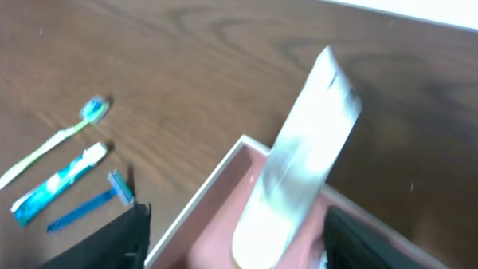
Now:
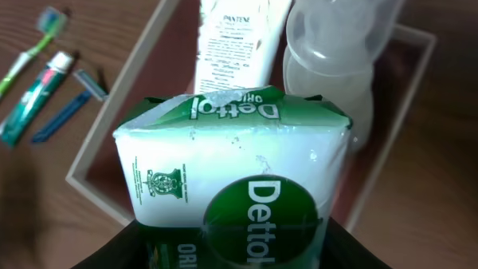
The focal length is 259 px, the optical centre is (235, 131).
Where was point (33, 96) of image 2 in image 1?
[59, 182]
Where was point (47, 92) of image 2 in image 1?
[73, 181]
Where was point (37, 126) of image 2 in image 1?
[54, 211]
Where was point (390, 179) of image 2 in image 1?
out of view
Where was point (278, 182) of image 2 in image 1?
out of view
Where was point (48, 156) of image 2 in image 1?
[60, 247]
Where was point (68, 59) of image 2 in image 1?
[103, 152]
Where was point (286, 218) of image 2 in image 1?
moved
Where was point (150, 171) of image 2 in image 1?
out of view
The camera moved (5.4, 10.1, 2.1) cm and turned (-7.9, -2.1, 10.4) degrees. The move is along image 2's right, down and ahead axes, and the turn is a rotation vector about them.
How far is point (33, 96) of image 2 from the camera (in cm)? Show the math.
Same point in image 1: (59, 182)
Lens distortion: small
With the camera's turn undone = (59, 182) rotated by (7.9, 2.1, -10.4) degrees = (85, 174)
Shift in y = 174 - 96 = 78 px
Pixels from centre = 174 - 131 = 43 px
Depth = (focal length · move down - pixels from centre · move ahead) / shift = (259 · 10.1 - 43 · 2.1) / 78 = (2615.9 - 90.3) / 78 = 2525.6 / 78 = 32.4 cm
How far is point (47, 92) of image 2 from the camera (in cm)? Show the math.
Same point in image 1: (73, 181)
Lens distortion: small
With the camera's turn undone = (73, 181) rotated by (7.9, 2.1, -10.4) degrees = (97, 170)
Shift in y = 170 - 92 = 78 px
Pixels from centre = 170 - 131 = 39 px
Depth = (focal length · move down - pixels from centre · move ahead) / shift = (259 · 10.1 - 39 · 2.1) / 78 = (2615.9 - 81.9) / 78 = 2534 / 78 = 32.5 cm
